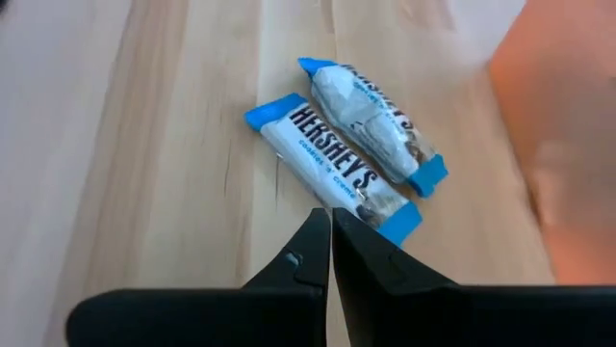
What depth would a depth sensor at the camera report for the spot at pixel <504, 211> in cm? approximately 15.5 cm
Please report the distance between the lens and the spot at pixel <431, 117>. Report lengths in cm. approximately 17.4 cm
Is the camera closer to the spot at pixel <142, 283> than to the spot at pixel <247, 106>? yep
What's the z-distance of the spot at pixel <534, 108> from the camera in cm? approximately 16.3 cm
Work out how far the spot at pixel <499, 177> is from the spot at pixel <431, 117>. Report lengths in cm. approximately 4.7 cm
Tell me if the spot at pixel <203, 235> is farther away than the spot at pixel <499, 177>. nope
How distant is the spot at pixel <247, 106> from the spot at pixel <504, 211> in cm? approximately 13.9 cm
